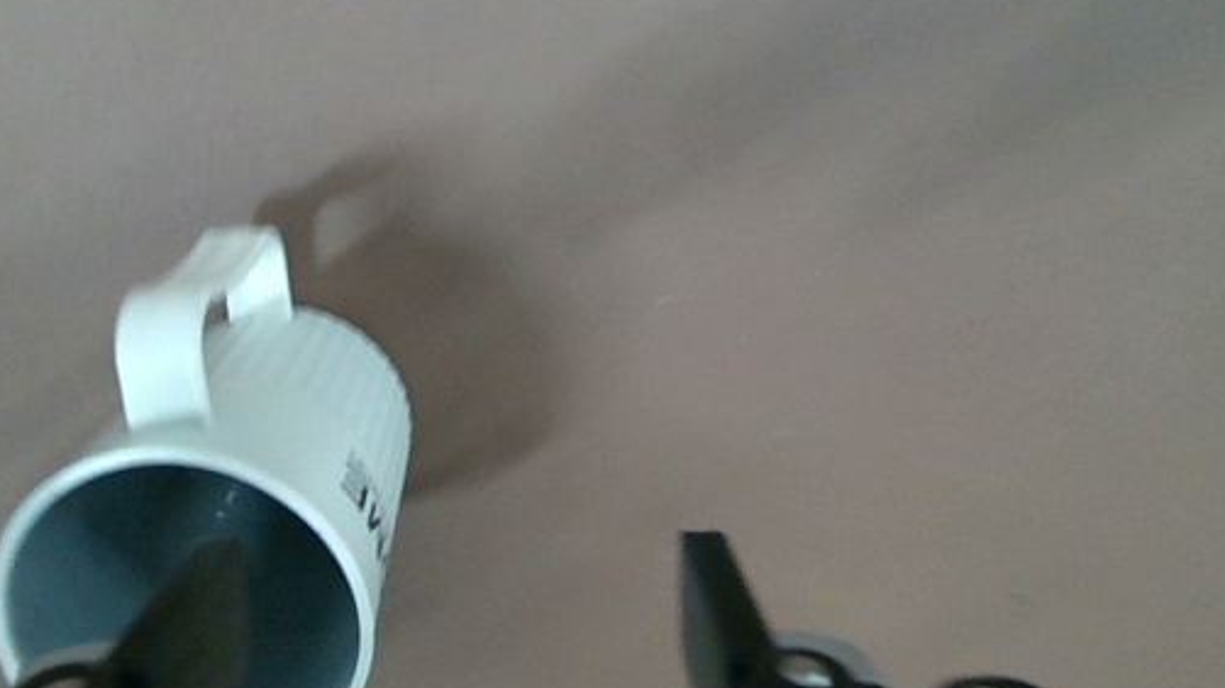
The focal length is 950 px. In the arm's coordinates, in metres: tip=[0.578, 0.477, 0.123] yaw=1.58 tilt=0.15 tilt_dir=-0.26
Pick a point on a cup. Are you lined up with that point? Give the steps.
Cup: pixel (320, 418)
Where the gripper would land: (503, 317)
Offset right in the picture ≈ -0.034 m
Offset up in the picture ≈ 0.007 m (as if seen from straight overhead; perspective puts the point's pixel below the landing spot)
Picture right, in the arm's axes = (cos(yaw), sin(yaw)) = (cos(1.58), sin(1.58)) = (-0.009, 1.000)
Picture up, in the arm's axes = (-sin(yaw), cos(yaw)) = (-1.000, -0.009)
Move = offset right × picture right + offset up × picture up = -0.034 × (-0.009, 1.000) + 0.007 × (-1.000, -0.009) = (-0.007, -0.034) m
New position = tip + move = (0.578, 0.477) + (-0.007, -0.034) = (0.571, 0.443) m
Length of the move = √((-0.007)² + (-0.034)²) = 0.035 m
Lined up (within 0.02 m)? 0.035 ≥ 0.02, so no
